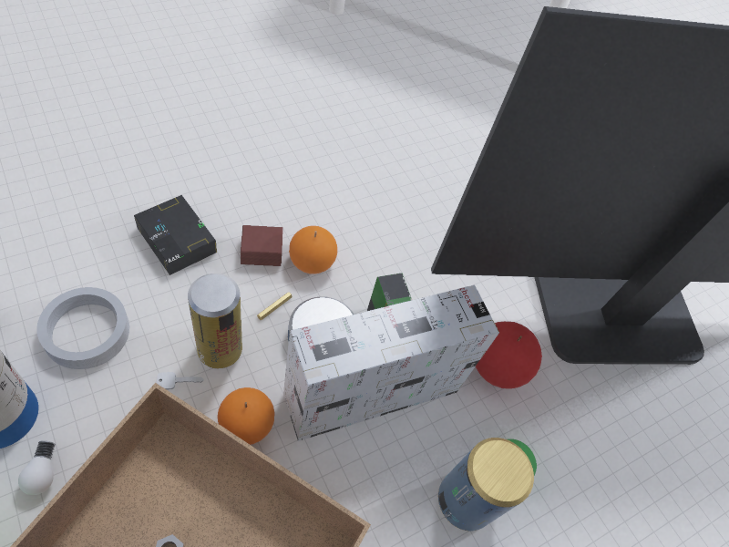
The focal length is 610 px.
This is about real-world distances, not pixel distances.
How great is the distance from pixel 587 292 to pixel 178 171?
610 millimetres

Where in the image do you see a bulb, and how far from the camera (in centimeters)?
(38, 470), 60.6 centimeters

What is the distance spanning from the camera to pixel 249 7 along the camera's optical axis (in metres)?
1.115

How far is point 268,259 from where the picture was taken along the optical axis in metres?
0.800

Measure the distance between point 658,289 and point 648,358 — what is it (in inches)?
4.29

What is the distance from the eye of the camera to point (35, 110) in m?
0.903

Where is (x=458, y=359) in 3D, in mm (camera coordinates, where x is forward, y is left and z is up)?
(648, -101, -92)

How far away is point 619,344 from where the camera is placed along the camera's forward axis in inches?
32.16

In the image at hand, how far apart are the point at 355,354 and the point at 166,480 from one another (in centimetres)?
25.4

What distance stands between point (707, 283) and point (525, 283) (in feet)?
0.957

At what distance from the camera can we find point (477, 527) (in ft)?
2.115

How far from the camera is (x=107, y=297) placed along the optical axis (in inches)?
28.61

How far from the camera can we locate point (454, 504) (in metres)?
0.629

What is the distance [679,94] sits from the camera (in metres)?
0.526

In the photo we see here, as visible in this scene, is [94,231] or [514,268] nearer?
[514,268]

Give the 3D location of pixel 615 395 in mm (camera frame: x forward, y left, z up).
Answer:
(785, -324, -157)

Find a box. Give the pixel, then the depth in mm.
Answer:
(384, 359), 583 mm

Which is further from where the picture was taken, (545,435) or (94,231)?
(94,231)

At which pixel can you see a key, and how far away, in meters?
(172, 379), 0.705 meters
